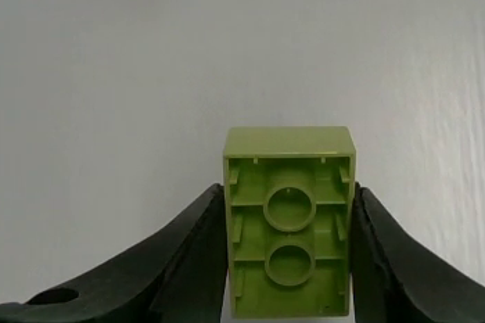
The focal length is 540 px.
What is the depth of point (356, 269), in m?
0.125
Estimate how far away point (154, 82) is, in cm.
31.7
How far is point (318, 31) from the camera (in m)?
0.312
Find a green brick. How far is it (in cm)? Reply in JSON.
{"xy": [288, 173], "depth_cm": 13.4}
